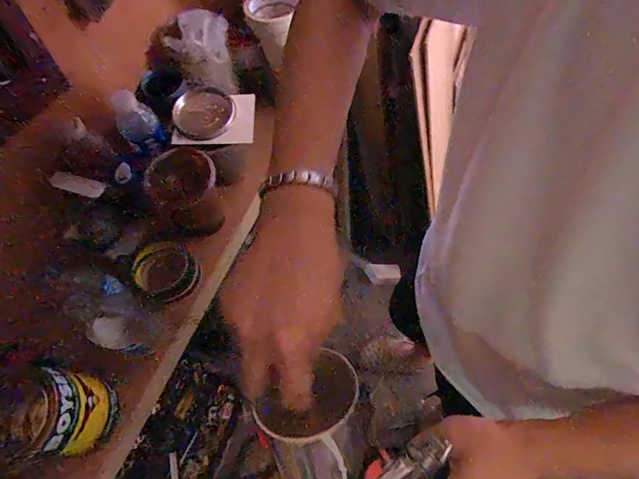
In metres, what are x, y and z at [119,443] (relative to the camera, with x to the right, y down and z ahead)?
(-0.291, 0.299, 0.538)

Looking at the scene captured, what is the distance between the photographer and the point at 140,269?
1.821 feet

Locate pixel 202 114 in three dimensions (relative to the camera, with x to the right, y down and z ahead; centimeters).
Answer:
(-17.5, -18.9, 55.6)

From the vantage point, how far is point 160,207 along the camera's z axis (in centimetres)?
54.3

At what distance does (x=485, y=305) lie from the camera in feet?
1.184

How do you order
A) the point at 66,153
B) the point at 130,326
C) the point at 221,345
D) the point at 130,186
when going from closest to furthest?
the point at 66,153, the point at 130,186, the point at 130,326, the point at 221,345

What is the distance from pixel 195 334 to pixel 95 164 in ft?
0.983

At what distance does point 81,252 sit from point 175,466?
351 millimetres

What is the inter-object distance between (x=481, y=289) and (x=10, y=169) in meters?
0.535

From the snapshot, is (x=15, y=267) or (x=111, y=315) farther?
(x=111, y=315)

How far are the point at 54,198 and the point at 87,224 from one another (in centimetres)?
5.1

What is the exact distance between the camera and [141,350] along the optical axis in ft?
1.868

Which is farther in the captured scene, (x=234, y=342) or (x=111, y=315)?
(x=234, y=342)

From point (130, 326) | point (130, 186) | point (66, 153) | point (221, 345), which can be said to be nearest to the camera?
point (66, 153)

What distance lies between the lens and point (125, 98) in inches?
19.62

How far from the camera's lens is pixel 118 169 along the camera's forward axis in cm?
50.5

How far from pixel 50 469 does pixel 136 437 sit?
0.112m

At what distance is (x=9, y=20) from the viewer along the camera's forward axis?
34.1cm

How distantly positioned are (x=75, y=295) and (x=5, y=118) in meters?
0.237

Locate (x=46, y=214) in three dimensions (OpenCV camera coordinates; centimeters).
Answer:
(-34.5, -3.1, 46.7)

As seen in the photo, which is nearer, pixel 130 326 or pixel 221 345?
pixel 130 326

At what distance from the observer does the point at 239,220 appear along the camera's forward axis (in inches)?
23.92

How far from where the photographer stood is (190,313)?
1.982ft
